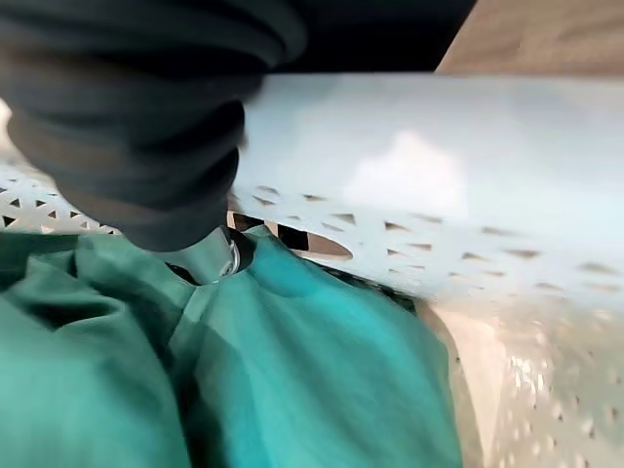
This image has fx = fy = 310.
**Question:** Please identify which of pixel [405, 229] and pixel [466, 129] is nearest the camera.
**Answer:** Pixel [466, 129]

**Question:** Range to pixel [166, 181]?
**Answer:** 5.5 centimetres

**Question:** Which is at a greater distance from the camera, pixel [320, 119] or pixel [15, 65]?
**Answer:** Pixel [320, 119]

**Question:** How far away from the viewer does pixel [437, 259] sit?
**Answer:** 9.3 centimetres

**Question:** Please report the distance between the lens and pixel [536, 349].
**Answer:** 19.9 centimetres

